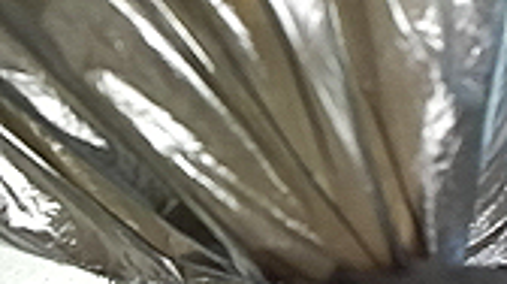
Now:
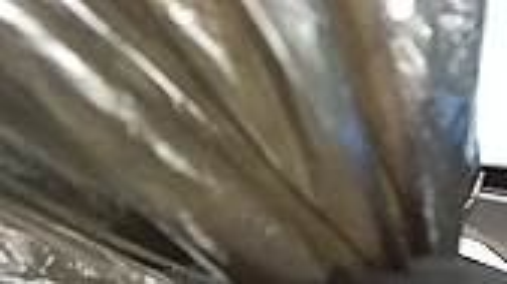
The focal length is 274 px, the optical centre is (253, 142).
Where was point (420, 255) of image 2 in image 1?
on the gripper
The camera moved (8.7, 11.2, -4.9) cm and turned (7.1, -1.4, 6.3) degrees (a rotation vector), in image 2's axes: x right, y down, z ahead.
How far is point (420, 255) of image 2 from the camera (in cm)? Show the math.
Same point in image 1: it moves with the camera, so can't triangulate
Depth by eye ≈ 9.3 cm
